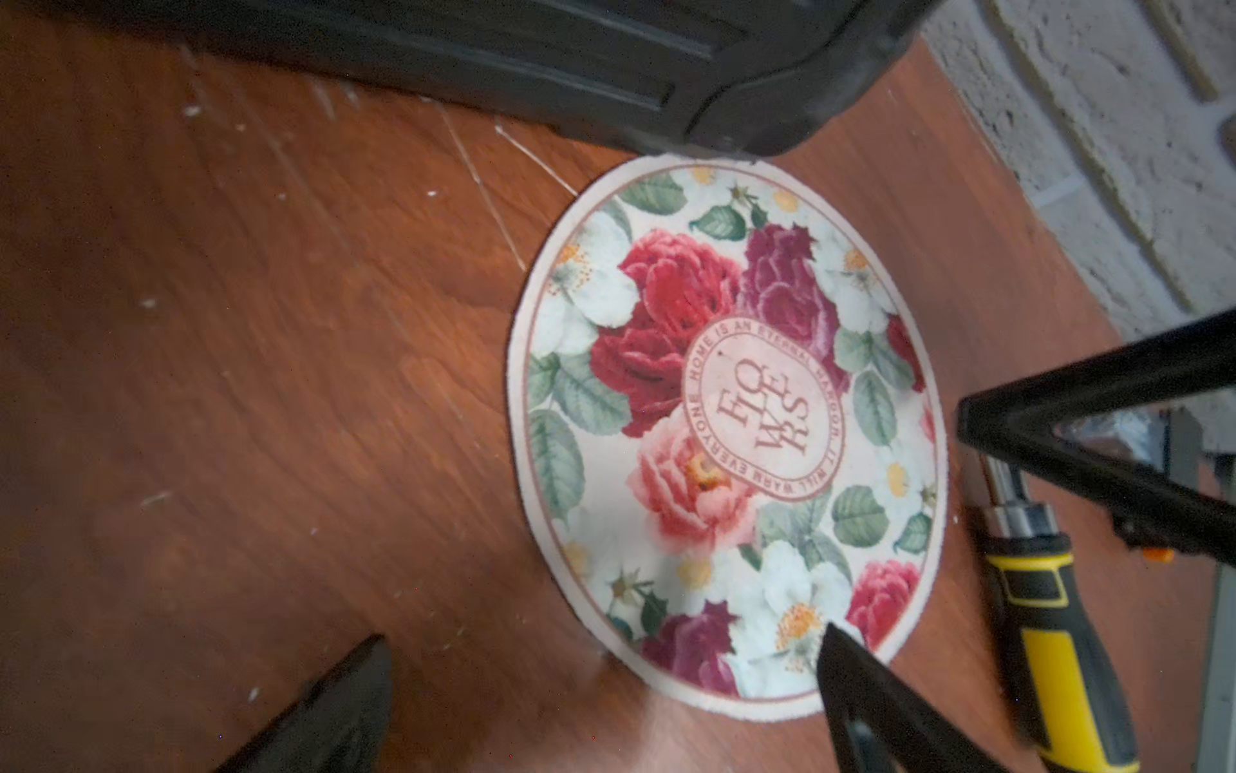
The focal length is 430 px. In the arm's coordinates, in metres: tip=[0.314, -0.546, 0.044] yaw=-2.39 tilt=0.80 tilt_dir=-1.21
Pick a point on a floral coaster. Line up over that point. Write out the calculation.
Floral coaster: at (727, 433)
Spot straight below the gripper: (578, 620)
Error right in the image ≈ 0.051 m
Error up in the image ≈ 0.050 m
Image right, in the arm's axes = (cos(yaw), sin(yaw)) = (cos(-2.39), sin(-2.39)) = (-0.731, -0.683)
Image up, in the arm's axes = (-sin(yaw), cos(yaw)) = (0.683, -0.731)
Move = error right × image right + error up × image up = 0.051 × (-0.731, -0.683) + 0.050 × (0.683, -0.731) = (-0.003, -0.071) m
Goal = tip + move = (0.314, -0.546) + (-0.003, -0.071) = (0.311, -0.617) m
Distance to move = √((-0.003)² + (-0.071)²) = 0.071 m
Already lined up (within 0.02 m)? 0.071 ≥ 0.02, so no
